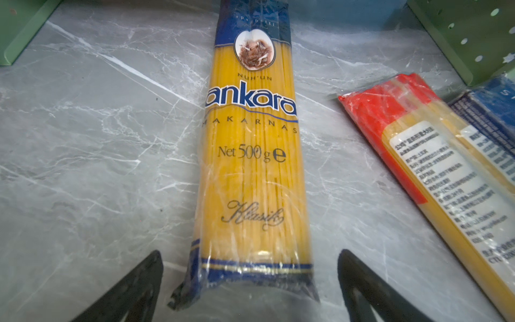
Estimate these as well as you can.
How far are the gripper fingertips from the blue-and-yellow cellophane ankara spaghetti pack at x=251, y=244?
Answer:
0.4 inches
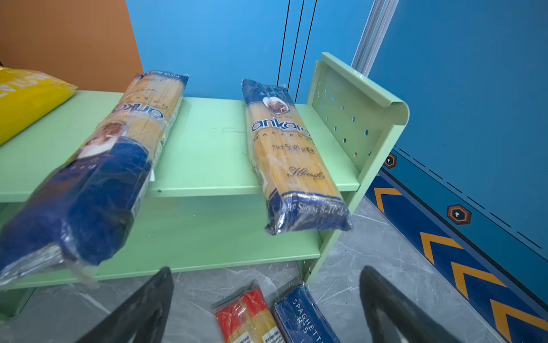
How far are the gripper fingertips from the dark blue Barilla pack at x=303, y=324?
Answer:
11.8 inches
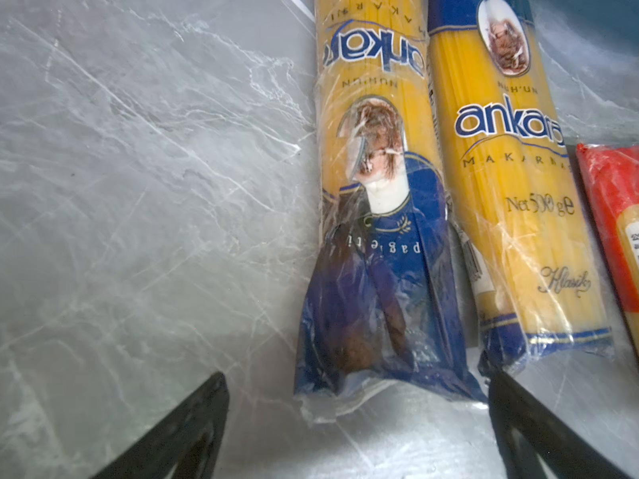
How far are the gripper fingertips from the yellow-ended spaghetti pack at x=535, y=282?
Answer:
3.5 inches
